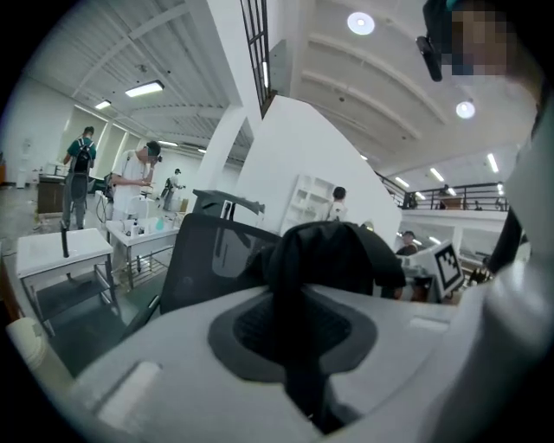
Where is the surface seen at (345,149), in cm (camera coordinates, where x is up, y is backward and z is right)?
(160.6, -260.6, 144.0)

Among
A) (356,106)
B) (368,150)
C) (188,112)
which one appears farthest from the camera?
(368,150)

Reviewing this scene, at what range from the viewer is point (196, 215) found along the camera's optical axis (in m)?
0.468

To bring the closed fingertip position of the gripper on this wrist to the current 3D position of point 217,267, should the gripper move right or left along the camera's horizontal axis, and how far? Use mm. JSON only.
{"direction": "left", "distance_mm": 261}

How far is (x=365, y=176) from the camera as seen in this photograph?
2.649 metres

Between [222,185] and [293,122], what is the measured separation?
11.177 feet

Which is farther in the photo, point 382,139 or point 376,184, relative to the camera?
point 382,139

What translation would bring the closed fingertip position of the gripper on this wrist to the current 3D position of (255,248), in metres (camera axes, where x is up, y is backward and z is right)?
(-0.071, -0.430, -0.122)

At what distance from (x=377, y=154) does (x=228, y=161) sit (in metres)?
7.601

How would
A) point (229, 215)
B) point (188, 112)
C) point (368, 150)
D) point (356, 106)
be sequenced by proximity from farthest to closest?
point (368, 150), point (356, 106), point (188, 112), point (229, 215)

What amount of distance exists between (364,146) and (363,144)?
201mm

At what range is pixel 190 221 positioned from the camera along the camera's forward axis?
0.449 meters

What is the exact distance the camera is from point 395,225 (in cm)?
275.0

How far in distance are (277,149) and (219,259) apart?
2.601 meters

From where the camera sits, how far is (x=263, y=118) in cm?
247.9

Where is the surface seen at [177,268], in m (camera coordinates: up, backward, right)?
(-0.181, -0.388, -0.384)

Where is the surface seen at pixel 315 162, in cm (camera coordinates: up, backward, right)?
(119.2, -254.7, 68.3)

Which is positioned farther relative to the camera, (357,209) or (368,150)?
(368,150)

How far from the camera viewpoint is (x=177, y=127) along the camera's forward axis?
9.756 feet

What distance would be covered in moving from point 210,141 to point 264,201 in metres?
1.370

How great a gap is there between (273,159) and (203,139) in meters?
3.261

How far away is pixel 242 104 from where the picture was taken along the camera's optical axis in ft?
4.968

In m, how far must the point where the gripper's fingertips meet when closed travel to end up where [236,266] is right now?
0.450

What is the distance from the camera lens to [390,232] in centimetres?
273.8

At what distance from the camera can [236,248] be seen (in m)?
0.510

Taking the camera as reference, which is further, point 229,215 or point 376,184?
point 376,184

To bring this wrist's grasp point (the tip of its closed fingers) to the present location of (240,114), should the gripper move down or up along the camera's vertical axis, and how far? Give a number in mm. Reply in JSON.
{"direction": "up", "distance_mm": 1622}
